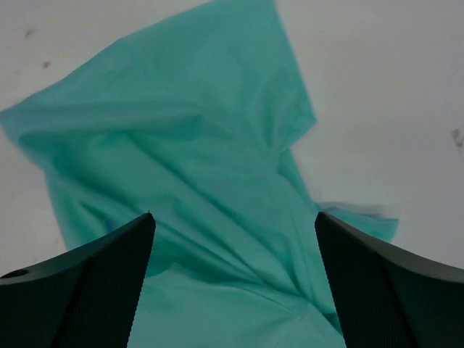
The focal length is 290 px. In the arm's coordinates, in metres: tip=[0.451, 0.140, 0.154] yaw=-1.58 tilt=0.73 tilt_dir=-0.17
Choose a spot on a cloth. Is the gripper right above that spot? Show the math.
Cloth: at (177, 125)
Going straight down, the gripper lands at: (216, 175)
Error right in the image ≈ -0.035 m
Error up in the image ≈ 0.049 m
Image right, in the arm's axes = (cos(yaw), sin(yaw)) = (cos(-1.58), sin(-1.58)) = (-0.009, -1.000)
Image up, in the arm's axes = (-sin(yaw), cos(yaw)) = (1.000, -0.009)
Move = error right * image right + error up * image up = -0.035 * (-0.009, -1.000) + 0.049 * (1.000, -0.009) = (0.049, 0.035) m
Goal = tip + move = (0.451, 0.140) + (0.049, 0.035) = (0.500, 0.175) m
Distance to move = sqrt(0.049^2 + 0.035^2) = 0.060 m
Lined up (within 0.02 m)? 0.060 >= 0.02, so no
